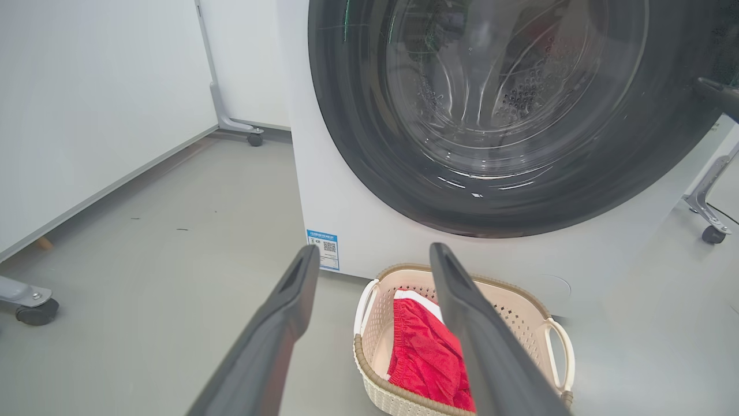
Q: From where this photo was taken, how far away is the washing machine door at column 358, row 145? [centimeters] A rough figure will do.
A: Estimated at 38 centimeters.
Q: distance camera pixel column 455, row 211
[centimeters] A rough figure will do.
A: About 41 centimeters from the camera.
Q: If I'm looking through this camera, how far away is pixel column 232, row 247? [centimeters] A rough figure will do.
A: Roughly 65 centimeters from the viewpoint.
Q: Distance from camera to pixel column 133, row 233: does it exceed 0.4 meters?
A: Yes
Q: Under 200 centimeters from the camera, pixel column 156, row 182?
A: Yes
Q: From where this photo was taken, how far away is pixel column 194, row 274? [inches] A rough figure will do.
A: 23 inches or so.
